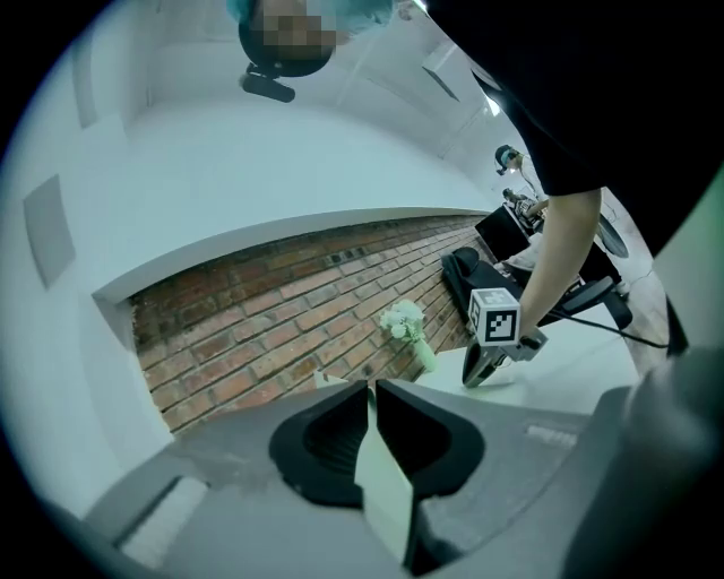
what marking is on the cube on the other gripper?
It has a black and white square fiducial-style marker.
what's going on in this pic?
A fisheye view from a gripper holding a thin pale item, with a person in a dark top and head-mounted gear using another gripper at a white table by a brick wall.
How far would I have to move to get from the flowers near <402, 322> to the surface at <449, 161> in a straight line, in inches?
150.6 inches.
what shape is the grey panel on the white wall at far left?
It's roughly rectangular, bent a bit by the lens.
